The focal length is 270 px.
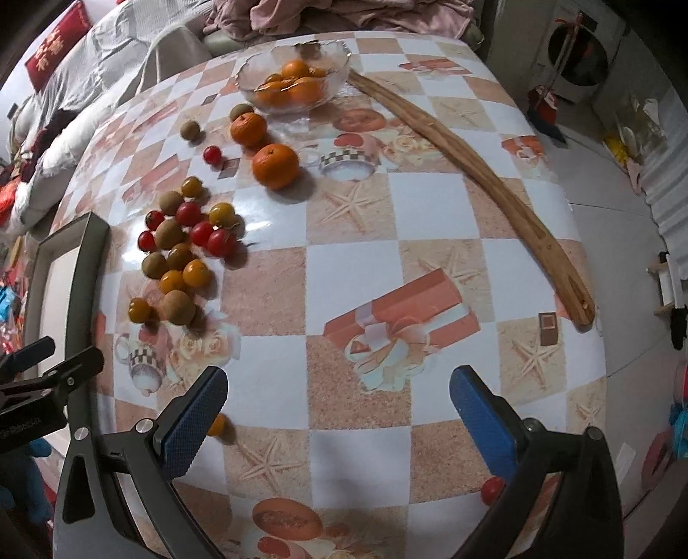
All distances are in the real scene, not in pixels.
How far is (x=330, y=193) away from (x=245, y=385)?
0.155 meters

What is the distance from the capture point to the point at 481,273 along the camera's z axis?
0.554 ft

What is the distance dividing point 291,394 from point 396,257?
0.378 feet

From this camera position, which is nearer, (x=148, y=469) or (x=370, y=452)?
(x=148, y=469)

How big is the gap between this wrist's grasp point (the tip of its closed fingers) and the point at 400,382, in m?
0.051

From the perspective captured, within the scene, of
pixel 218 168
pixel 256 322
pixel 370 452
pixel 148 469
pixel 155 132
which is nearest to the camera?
pixel 148 469

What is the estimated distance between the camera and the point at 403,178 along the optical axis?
0.638 feet

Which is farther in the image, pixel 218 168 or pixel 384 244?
pixel 218 168

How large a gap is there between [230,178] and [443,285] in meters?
0.202

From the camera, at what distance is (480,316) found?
0.530 ft

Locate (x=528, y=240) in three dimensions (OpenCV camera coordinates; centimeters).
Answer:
(14.6, -4.1, 16.1)

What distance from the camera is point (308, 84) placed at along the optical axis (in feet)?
0.586

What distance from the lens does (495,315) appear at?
6.32 inches

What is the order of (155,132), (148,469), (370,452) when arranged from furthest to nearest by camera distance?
(155,132) → (370,452) → (148,469)

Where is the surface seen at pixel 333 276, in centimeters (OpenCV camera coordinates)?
(-0.3, -1.2, 17.9)

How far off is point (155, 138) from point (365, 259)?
342 mm

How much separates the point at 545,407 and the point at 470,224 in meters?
0.152

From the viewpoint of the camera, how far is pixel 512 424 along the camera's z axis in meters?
0.062

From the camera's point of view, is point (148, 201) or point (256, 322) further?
point (148, 201)

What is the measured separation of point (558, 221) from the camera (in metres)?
0.170

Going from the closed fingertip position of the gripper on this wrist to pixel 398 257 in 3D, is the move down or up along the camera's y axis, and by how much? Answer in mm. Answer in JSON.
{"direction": "up", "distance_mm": 62}

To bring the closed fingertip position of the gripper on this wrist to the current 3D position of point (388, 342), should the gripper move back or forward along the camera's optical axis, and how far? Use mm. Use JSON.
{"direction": "forward", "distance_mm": 35}

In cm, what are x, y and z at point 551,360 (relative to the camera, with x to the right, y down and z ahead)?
(16.0, 5.0, 14.5)

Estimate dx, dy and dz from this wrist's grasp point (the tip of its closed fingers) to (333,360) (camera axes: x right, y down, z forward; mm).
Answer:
(-3, 5, 35)

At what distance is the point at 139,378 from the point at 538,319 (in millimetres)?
325

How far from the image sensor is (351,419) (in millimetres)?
154

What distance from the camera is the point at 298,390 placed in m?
0.161
